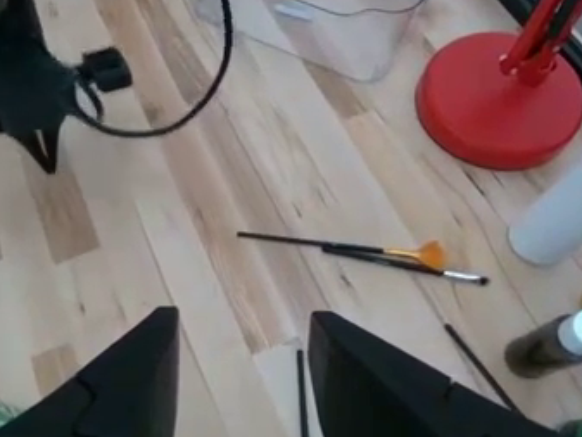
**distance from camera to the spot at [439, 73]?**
579mm

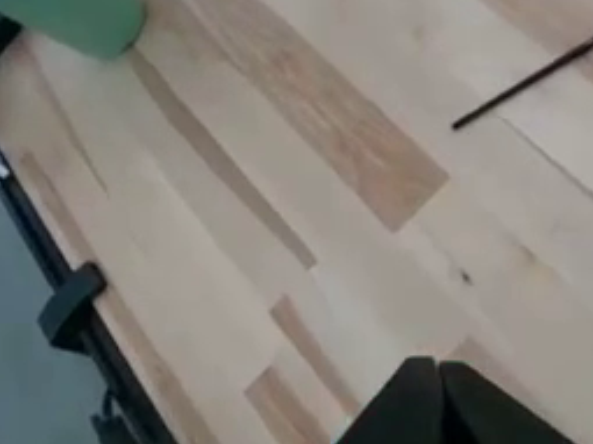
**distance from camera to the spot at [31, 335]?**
1769mm

